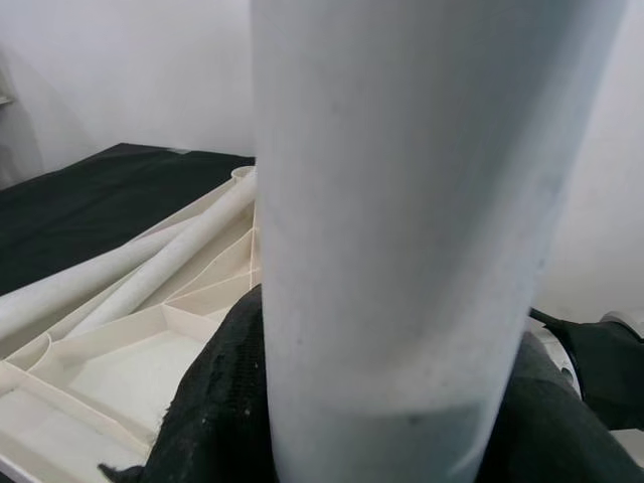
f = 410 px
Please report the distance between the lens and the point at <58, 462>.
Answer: 290 mm
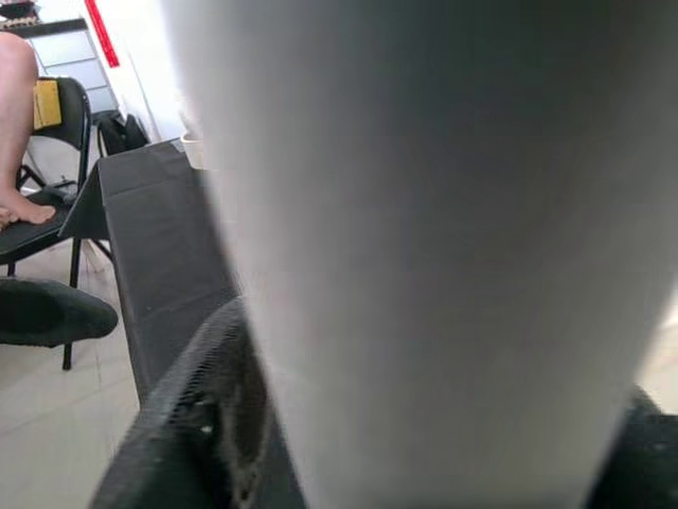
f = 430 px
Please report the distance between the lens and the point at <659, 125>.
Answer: 41 mm
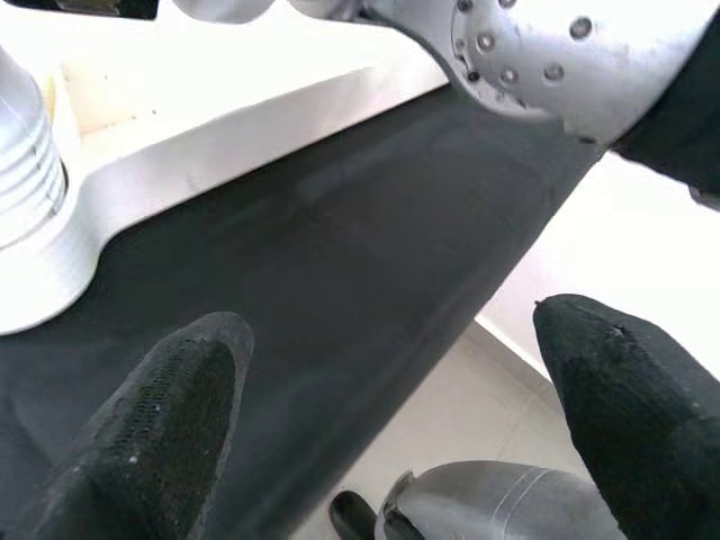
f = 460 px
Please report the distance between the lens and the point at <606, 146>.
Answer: 147 mm
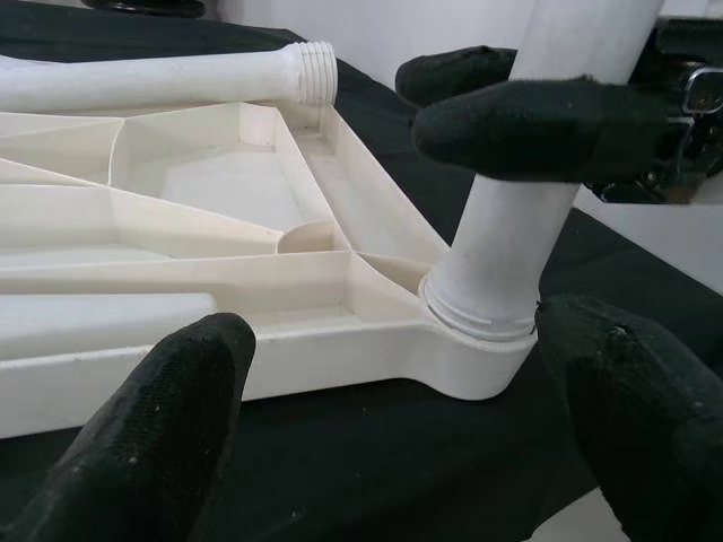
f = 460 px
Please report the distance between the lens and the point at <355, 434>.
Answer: 205 mm
